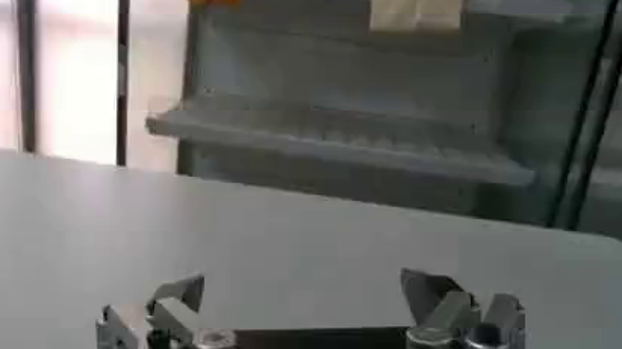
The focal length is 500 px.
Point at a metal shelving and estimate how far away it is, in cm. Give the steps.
Pixel: (404, 144)
Edges: (168, 111), (513, 160)
Size in pixels = sqrt((513 - 168)**2 + (160 - 111)**2) = 348 px
Real size ~ 85.7 cm
Depth = focal length * real size / size in pixels = 500 * 85.7 / 348 = 123.1 cm
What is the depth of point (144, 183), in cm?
60.2
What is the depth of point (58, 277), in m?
0.383
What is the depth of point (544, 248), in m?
0.553
